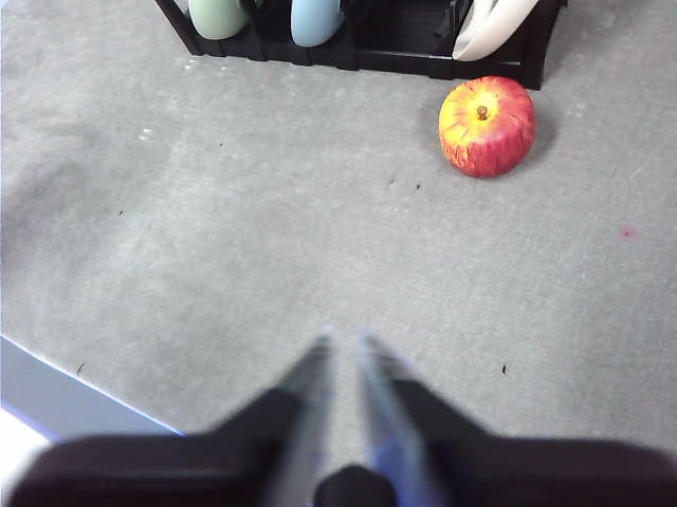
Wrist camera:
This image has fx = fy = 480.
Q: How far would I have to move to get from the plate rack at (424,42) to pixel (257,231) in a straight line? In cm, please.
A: 24.9
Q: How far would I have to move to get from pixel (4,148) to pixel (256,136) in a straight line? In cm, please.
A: 34.9
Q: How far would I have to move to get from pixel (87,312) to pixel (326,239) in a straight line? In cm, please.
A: 23.1
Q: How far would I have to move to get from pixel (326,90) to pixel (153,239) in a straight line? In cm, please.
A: 22.5
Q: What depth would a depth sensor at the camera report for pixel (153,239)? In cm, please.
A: 45.6
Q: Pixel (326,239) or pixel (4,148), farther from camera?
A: pixel (4,148)
